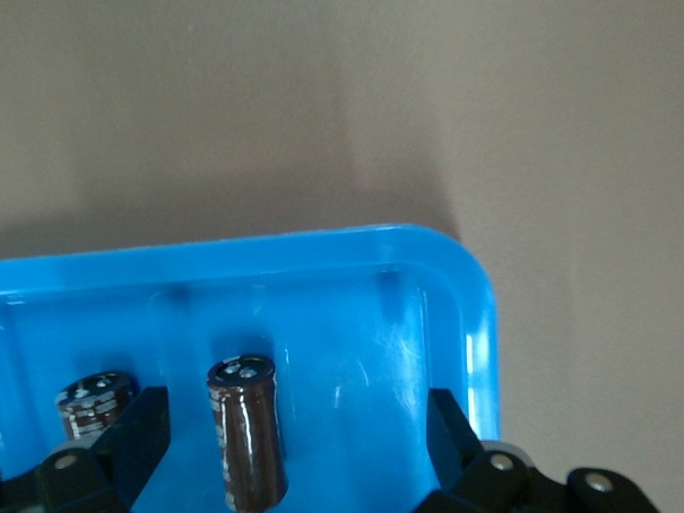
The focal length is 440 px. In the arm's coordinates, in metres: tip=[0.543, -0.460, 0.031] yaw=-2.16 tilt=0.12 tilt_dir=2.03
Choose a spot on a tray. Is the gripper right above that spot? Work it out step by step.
Tray: at (371, 315)
Spot straight below the gripper: (308, 364)
Offset right in the image ≈ 0.028 m
Offset up in the image ≈ 0.025 m
Image right, in the arm's axes = (cos(yaw), sin(yaw)) = (cos(-2.16), sin(-2.16)) = (-0.556, -0.831)
Image up, in the arm's axes = (-sin(yaw), cos(yaw)) = (0.831, -0.556)
Move = offset right × image right + offset up × image up = 0.028 × (-0.556, -0.831) + 0.025 × (0.831, -0.556) = (0.005, -0.037) m
New position = tip + move = (0.543, -0.460) + (0.005, -0.037) = (0.548, -0.497) m
Length of the move = √(0.005² + (-0.037)²) = 0.037 m
Lined up (within 0.02 m)? 0.037 ≥ 0.02, so no
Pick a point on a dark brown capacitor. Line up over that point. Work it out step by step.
Dark brown capacitor: at (240, 382)
Spot straight below the gripper: (308, 364)
Offset right in the image ≈ -0.027 m
Offset up in the image ≈ 0.004 m
Image right, in the arm's axes = (cos(yaw), sin(yaw)) = (cos(-2.16), sin(-2.16)) = (-0.556, -0.831)
Image up, in the arm's axes = (-sin(yaw), cos(yaw)) = (0.831, -0.556)
Move = offset right × image right + offset up × image up = -0.027 × (-0.556, -0.831) + 0.004 × (0.831, -0.556) = (0.018, 0.020) m
New position = tip + move = (0.543, -0.460) + (0.018, 0.020) = (0.561, -0.440) m
Length of the move = √(0.018² + 0.020²) = 0.027 m
Lined up already (within 0.02 m)? 0.027 ≥ 0.02, so no
